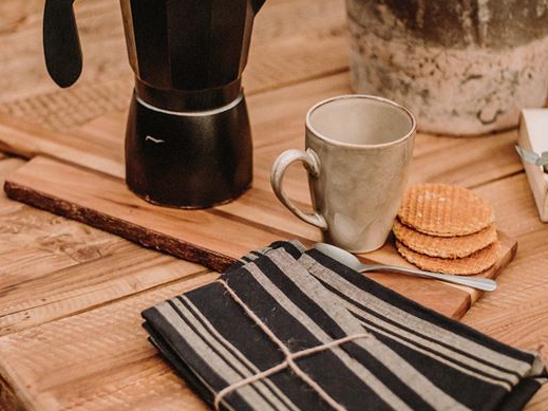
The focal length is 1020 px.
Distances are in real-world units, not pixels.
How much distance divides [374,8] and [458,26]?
90mm

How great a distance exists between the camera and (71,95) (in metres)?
1.15

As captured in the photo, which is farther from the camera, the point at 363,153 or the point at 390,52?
the point at 390,52

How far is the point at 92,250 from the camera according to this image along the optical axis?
90 centimetres

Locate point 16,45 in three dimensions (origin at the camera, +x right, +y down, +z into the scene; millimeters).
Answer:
(-316, -196, 1251)

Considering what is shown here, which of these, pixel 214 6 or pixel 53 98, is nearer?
pixel 214 6

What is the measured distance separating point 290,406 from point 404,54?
484 mm

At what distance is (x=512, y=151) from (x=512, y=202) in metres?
0.10

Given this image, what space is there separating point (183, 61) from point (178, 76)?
0.02 metres

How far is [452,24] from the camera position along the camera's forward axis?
3.35 ft

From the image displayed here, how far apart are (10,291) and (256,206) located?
9.3 inches

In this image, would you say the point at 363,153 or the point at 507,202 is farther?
the point at 507,202

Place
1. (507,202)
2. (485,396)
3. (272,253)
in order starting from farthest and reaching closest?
(507,202) → (272,253) → (485,396)

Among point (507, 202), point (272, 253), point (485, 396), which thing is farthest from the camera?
point (507, 202)

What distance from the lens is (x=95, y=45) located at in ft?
4.12

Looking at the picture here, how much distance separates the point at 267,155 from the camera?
3.43ft

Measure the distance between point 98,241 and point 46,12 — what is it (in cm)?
21

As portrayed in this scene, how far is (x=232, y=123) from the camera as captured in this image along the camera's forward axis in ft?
2.99

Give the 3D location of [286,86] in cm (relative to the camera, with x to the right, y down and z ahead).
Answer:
(1, -14, 119)

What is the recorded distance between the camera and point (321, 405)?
70cm

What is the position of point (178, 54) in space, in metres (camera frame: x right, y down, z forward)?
(-0.08, -0.12, 0.84)

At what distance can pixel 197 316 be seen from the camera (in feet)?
2.54

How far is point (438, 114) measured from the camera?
1084 mm
